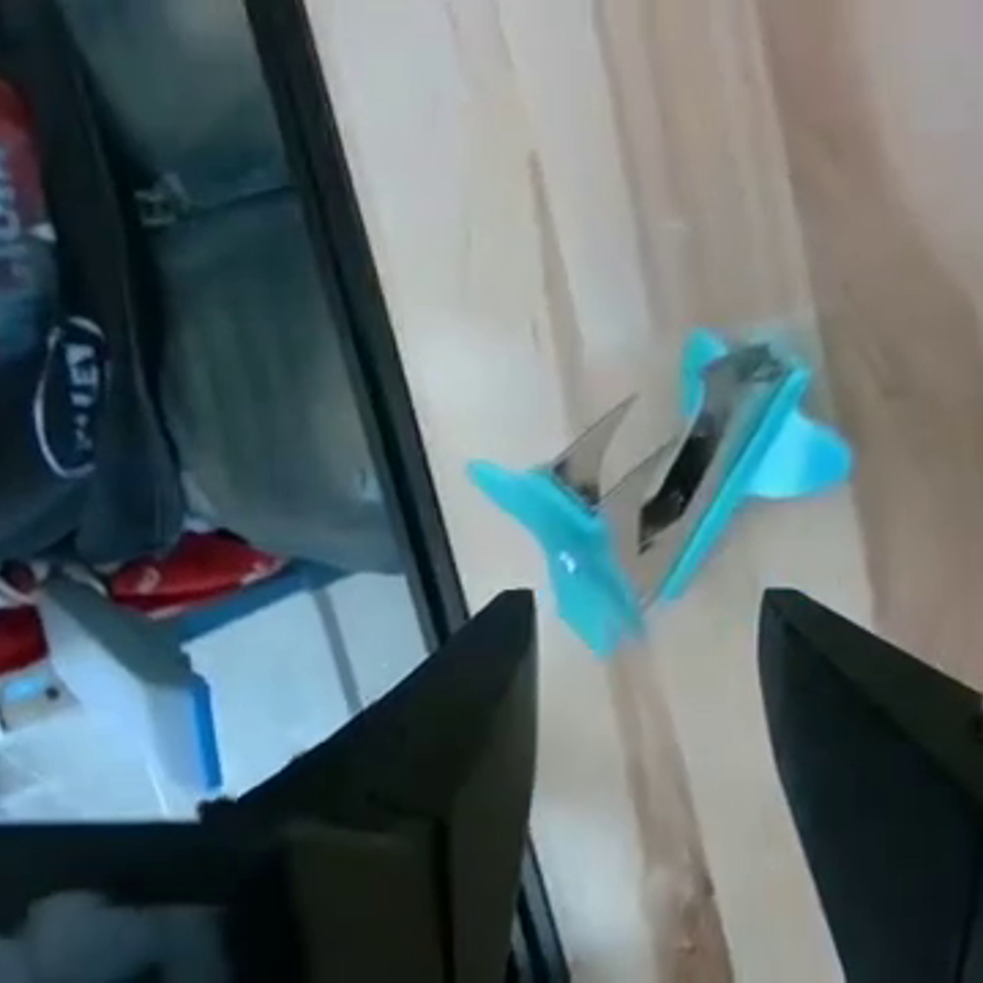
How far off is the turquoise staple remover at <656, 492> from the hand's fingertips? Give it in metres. 0.032 metres
